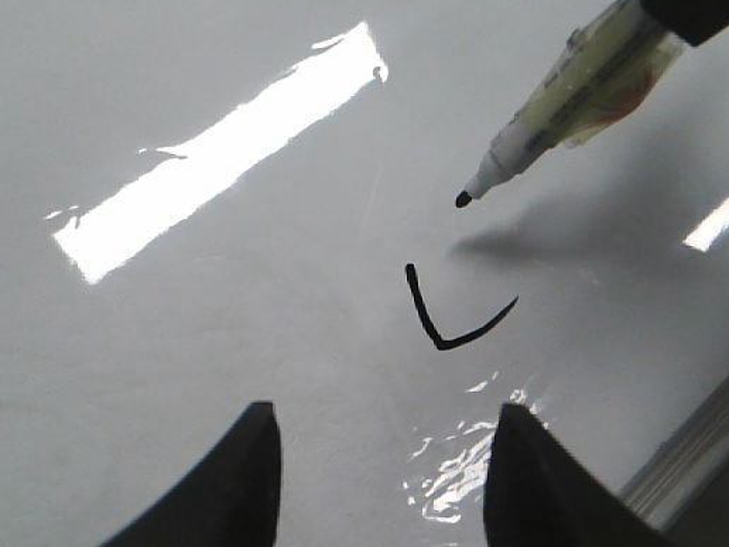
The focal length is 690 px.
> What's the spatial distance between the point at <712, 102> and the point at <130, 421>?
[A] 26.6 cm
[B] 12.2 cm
A
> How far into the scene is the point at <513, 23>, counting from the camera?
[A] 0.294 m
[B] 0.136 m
A
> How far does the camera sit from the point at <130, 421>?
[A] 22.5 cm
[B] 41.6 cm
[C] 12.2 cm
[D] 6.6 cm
A
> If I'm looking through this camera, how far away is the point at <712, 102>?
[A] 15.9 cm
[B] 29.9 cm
B
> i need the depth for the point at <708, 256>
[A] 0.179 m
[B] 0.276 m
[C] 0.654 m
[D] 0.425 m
B
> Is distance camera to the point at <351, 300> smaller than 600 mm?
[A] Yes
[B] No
A
